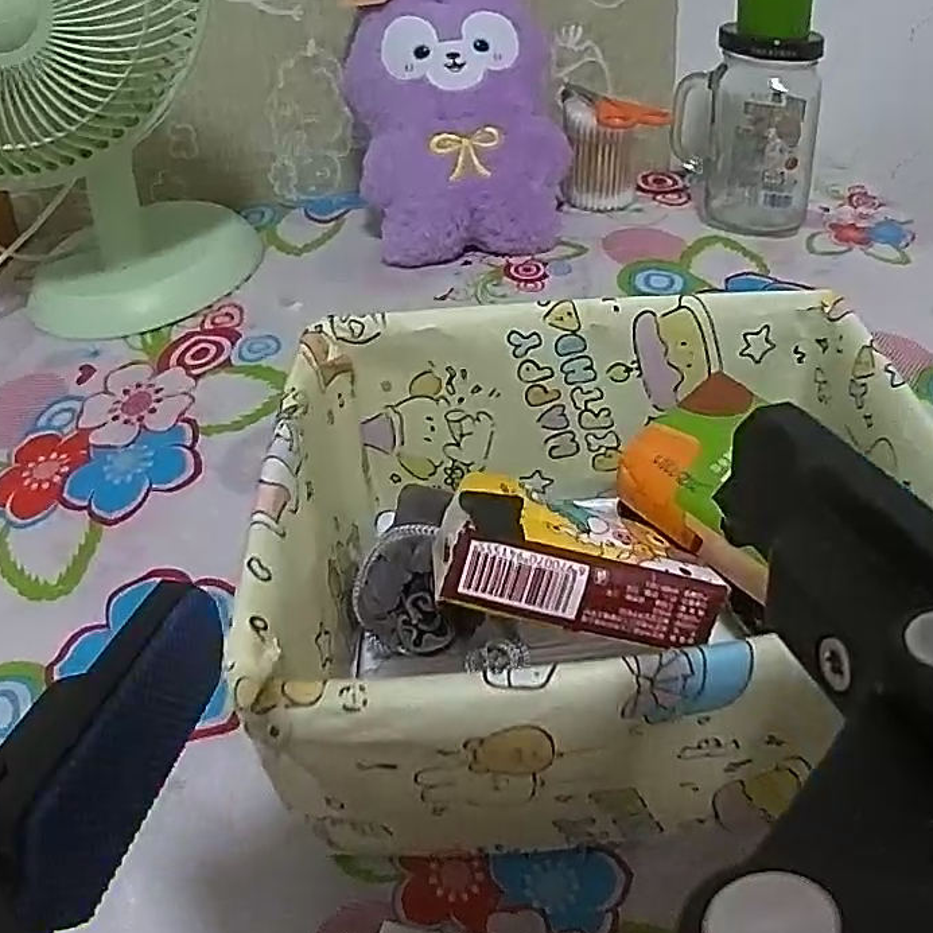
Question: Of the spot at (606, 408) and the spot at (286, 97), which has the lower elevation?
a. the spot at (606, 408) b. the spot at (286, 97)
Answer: a

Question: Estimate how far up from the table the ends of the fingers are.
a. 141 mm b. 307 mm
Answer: a

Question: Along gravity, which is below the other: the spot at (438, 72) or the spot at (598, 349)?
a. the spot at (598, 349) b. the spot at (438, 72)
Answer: a

